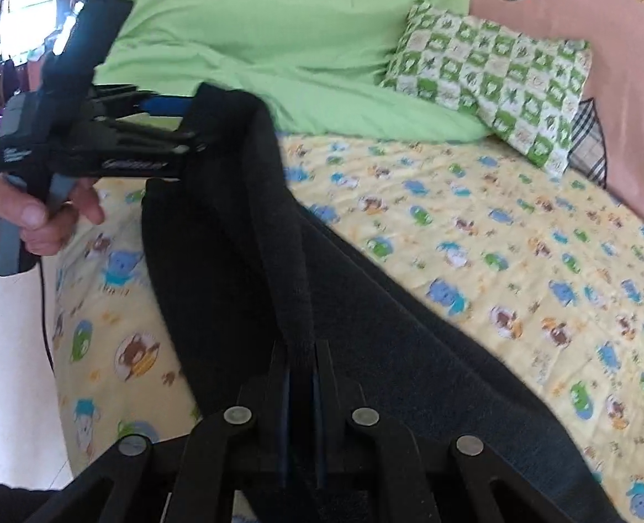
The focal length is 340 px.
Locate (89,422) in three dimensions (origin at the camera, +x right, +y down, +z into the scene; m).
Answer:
(-0.127, 0.090, 0.140)

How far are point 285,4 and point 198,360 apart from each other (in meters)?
0.58

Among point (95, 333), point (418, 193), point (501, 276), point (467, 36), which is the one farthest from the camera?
point (467, 36)

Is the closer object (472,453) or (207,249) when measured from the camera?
(472,453)

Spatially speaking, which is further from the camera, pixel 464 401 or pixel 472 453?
pixel 464 401

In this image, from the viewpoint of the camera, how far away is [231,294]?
192mm

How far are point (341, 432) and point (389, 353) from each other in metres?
0.09

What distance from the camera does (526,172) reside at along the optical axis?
0.44 meters

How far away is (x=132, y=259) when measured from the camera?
0.22m

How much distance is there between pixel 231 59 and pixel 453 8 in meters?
0.44

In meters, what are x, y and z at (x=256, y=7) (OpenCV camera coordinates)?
(-0.104, -0.438, 0.460)

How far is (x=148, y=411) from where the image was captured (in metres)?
0.15

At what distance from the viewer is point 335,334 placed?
0.17 metres

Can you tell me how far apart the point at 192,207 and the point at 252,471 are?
0.687ft

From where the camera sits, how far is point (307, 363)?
10.9 cm

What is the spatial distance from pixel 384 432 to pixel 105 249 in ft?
0.81

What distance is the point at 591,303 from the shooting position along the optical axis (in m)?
0.26

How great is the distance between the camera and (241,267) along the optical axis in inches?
7.96

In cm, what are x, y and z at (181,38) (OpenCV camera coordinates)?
(-23.7, -39.0, 46.4)

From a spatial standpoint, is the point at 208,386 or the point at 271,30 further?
the point at 271,30

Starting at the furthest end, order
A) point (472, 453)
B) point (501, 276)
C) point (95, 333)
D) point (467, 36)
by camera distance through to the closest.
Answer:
1. point (467, 36)
2. point (501, 276)
3. point (95, 333)
4. point (472, 453)

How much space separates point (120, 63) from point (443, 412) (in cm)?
61.5

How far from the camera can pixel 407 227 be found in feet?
1.01
